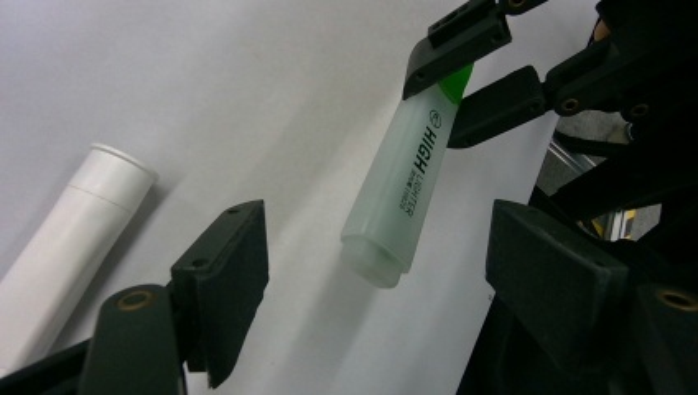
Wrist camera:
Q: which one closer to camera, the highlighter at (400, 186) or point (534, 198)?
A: the highlighter at (400, 186)
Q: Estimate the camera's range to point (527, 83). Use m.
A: 0.132 m
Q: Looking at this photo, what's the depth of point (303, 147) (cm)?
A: 18.8 cm
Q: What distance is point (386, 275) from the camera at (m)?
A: 0.113 m
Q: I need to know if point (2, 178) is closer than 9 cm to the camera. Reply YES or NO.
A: NO
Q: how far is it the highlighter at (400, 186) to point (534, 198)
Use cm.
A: 16.9 cm
